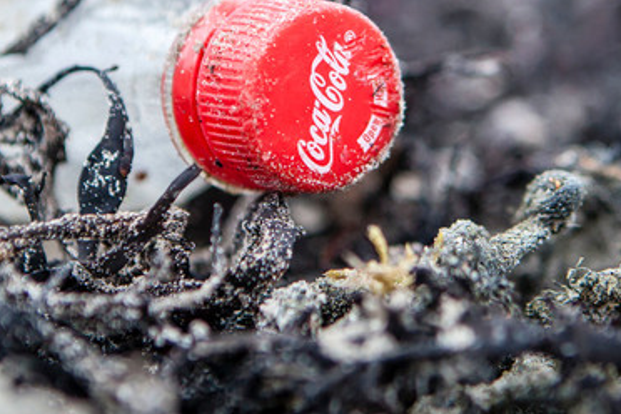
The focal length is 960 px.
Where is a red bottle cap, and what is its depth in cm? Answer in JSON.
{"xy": [282, 92], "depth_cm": 12.4}
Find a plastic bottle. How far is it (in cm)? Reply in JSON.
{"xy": [157, 60], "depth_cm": 14.8}
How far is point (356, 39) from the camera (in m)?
0.131
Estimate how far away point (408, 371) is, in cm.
10.8
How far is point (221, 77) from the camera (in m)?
0.126
